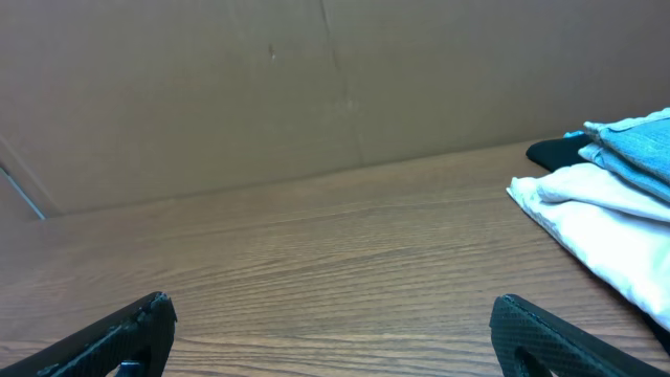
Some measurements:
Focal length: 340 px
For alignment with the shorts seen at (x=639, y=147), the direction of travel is right.
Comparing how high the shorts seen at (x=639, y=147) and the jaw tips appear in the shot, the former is higher.
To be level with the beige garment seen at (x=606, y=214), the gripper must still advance 210 mm.
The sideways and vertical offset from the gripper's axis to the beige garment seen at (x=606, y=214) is 260 mm right and 85 mm down.
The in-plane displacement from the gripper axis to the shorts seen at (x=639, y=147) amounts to 307 mm right and 32 mm down.
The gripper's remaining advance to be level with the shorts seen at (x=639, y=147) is 255 mm.
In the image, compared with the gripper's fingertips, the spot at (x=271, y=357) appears lower.
